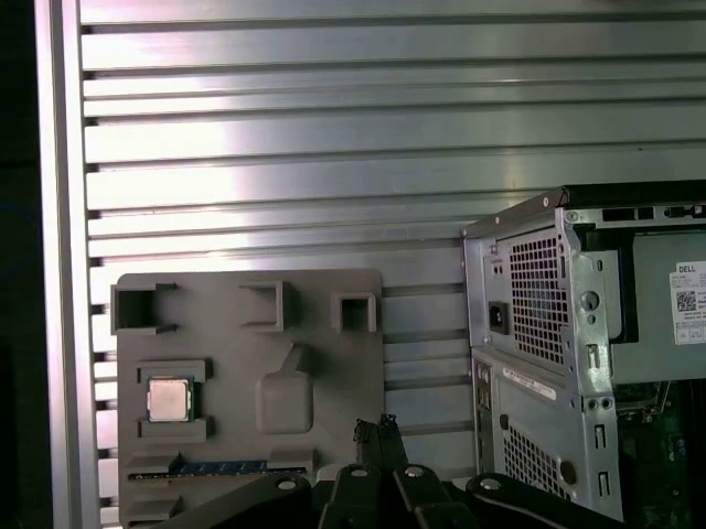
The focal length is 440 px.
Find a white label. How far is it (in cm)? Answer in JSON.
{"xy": [687, 281], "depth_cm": 22.5}
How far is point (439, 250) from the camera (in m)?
0.379
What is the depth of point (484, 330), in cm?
36.2
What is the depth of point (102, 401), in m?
0.363
